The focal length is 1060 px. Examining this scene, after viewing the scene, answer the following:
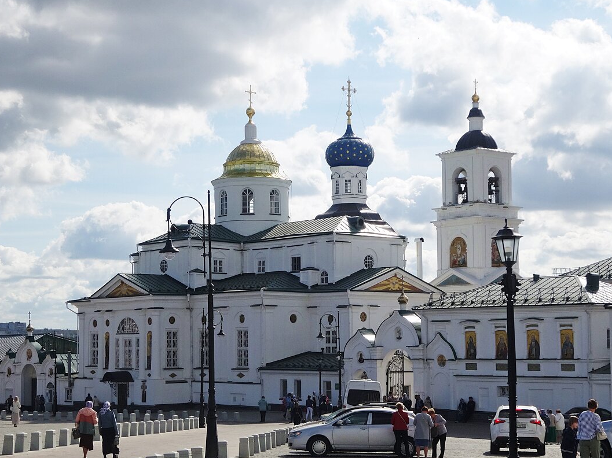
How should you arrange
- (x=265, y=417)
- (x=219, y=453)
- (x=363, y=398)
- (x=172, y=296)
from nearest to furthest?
(x=219, y=453) < (x=363, y=398) < (x=265, y=417) < (x=172, y=296)

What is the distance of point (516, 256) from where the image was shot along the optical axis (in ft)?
67.8

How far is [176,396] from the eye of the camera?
2266 inches

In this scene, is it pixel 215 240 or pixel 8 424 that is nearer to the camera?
pixel 8 424

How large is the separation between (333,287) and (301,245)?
4509 mm

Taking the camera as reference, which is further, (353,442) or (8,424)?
(8,424)

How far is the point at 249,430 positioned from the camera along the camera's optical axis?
40154 millimetres

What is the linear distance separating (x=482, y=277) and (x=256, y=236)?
14260 millimetres

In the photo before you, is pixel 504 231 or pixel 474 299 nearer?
pixel 504 231

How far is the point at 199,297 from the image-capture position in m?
58.4

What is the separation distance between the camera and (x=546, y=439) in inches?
1340

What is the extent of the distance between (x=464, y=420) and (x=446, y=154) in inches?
1104

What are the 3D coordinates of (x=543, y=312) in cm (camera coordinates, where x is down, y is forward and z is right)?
(323, 4069, 918)

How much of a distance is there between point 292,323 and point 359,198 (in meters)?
10.7

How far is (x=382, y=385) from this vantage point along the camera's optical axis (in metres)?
47.1

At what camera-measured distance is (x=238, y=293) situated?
182 feet

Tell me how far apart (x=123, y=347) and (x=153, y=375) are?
3.53m

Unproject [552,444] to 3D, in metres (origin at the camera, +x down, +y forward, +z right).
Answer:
(6.81, 33.31, 7.77)

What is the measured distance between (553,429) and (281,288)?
78.6 feet

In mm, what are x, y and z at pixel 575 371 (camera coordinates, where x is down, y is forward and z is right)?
(5344, 39499, 10102)

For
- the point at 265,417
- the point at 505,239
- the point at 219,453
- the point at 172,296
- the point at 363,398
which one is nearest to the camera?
the point at 505,239

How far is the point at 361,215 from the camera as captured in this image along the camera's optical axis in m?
60.8

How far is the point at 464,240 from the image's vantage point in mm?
66375
